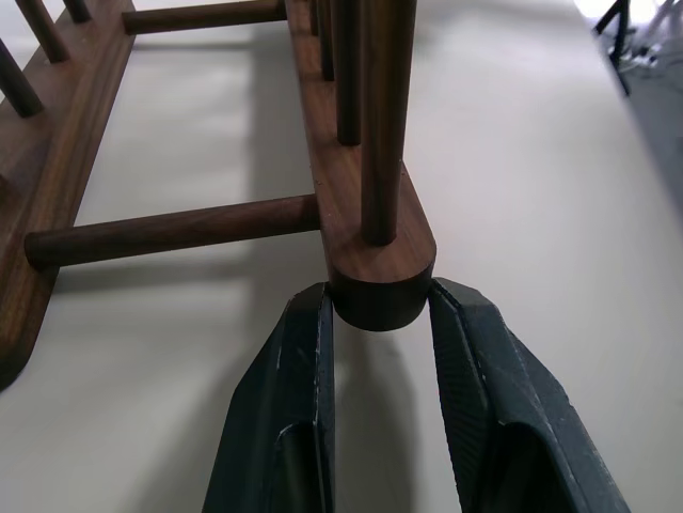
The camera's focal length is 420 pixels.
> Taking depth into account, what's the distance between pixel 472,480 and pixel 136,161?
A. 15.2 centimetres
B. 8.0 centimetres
A
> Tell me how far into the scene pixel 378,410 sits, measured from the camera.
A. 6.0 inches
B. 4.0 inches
B
